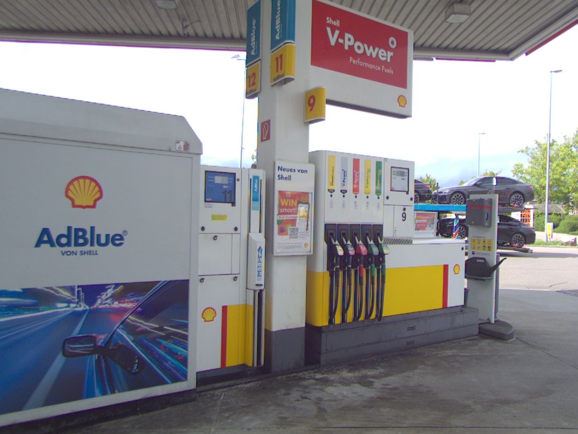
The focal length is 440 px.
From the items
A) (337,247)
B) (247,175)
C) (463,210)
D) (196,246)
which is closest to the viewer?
(196,246)

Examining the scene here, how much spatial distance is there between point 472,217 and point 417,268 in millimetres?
1505

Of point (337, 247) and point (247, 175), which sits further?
point (337, 247)

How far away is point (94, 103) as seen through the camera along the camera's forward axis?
3.24 metres

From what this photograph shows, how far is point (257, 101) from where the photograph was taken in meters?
4.43

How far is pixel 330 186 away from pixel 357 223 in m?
0.51

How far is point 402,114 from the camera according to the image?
5.24 metres

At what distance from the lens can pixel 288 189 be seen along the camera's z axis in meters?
4.27

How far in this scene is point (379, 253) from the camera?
15.7 feet

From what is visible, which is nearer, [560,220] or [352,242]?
[352,242]

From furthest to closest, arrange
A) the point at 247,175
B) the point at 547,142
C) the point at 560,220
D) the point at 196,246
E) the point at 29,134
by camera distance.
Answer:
the point at 547,142 > the point at 560,220 > the point at 247,175 > the point at 196,246 > the point at 29,134

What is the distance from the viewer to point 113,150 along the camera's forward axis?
3297 mm

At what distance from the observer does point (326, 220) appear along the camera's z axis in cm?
446

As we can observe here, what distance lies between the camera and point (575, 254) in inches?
805

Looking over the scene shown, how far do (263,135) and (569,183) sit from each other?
65716 mm

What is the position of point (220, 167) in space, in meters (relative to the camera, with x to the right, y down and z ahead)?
(-0.60, -0.42, 3.90)

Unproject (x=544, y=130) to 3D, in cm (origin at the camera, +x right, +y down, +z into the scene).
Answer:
(4104, -1326, 6980)

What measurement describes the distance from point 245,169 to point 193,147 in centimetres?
58

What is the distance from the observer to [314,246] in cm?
444

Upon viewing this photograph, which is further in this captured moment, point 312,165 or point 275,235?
point 312,165

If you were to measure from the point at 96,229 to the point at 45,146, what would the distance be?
0.64m

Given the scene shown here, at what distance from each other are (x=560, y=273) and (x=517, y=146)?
2612 inches

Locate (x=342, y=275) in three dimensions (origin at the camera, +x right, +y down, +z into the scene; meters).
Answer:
(0.57, 0.60, 4.65)
